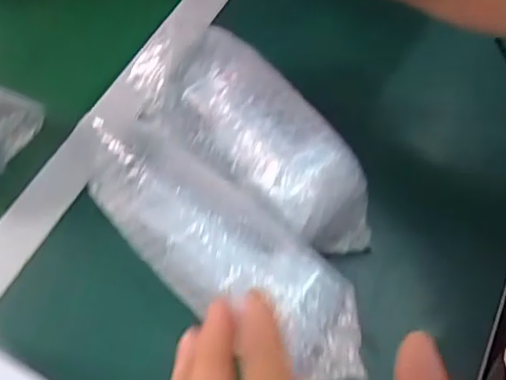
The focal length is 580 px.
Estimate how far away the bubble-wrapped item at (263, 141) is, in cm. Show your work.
Opposite edges: (144, 47), (369, 231)
Physical size ~ 20.7 cm
Size in the image = sqrt((369 - 144)**2 + (231 - 47)**2) = 291 px
Distance from the camera = focal length * physical size / size in the image = 580 * 20.7 / 291 = 41.3 cm
